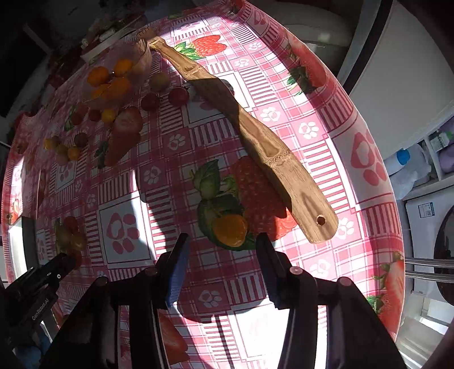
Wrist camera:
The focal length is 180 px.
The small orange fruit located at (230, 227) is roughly 2.7 cm across.
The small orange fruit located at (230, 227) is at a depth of 13.3 cm.
